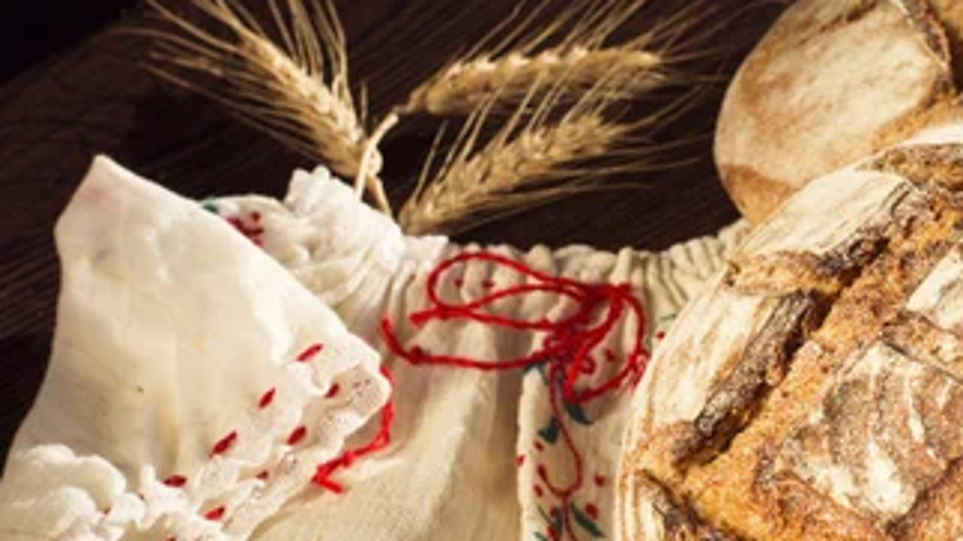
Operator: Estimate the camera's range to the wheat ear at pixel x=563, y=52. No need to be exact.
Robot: 98 cm
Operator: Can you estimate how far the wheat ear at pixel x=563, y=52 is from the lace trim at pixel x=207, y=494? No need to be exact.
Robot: 23 cm
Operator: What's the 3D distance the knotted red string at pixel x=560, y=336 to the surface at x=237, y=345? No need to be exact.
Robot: 11 cm
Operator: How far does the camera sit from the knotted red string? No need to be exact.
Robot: 89 cm
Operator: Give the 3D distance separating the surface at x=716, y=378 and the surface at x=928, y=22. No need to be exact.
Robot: 16 cm
